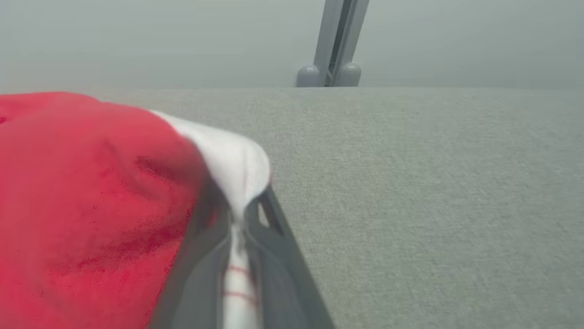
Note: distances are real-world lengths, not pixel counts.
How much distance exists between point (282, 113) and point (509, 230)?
0.632 feet

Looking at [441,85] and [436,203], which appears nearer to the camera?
[436,203]

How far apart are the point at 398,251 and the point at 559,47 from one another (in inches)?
26.87

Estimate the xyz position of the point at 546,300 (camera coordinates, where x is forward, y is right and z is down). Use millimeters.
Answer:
(220, 141, 76)

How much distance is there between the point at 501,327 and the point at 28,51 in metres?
0.710

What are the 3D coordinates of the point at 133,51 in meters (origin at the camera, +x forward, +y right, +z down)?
(0.584, -0.267, -0.192)

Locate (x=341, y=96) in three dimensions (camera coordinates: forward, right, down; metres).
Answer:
(0.382, 0.050, -0.070)

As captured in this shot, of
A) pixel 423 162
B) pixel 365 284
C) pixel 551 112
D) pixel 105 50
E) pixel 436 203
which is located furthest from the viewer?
pixel 105 50

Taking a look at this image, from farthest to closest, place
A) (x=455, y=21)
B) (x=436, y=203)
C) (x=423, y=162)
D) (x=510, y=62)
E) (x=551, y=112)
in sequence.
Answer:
(x=510, y=62)
(x=455, y=21)
(x=551, y=112)
(x=423, y=162)
(x=436, y=203)

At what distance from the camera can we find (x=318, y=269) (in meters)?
0.216

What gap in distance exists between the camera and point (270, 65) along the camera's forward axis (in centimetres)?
64.6

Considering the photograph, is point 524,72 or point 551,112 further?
point 524,72

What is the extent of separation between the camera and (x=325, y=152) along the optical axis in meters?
0.294

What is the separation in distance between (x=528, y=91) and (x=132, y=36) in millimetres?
551

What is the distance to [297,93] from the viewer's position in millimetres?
374

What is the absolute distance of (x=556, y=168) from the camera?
0.311 m

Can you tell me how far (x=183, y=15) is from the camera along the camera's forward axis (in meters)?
0.555

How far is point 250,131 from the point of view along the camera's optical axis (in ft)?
1.012

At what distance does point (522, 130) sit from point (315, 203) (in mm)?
222

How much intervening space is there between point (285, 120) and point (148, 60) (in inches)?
15.35

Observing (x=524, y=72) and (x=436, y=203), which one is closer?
(x=436, y=203)

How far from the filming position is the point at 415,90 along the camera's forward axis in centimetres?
40.6

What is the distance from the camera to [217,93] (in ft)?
1.181
